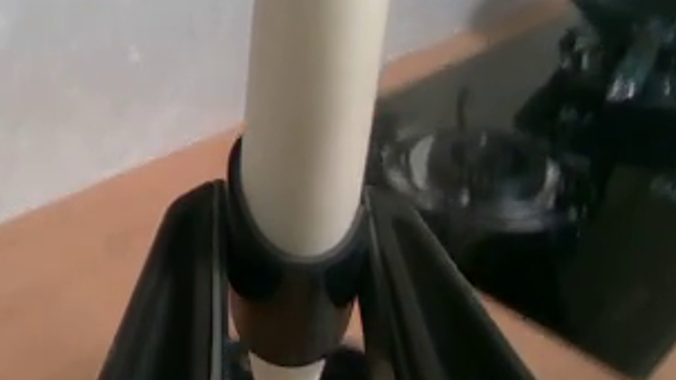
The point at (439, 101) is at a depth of thirty-five inches.
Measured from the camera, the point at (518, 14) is forty-seven inches away.
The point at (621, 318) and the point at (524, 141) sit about nine inches from each other.
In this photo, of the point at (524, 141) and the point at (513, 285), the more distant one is the point at (524, 141).
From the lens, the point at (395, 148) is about thirty inches away.
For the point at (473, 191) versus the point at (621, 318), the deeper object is the point at (473, 191).
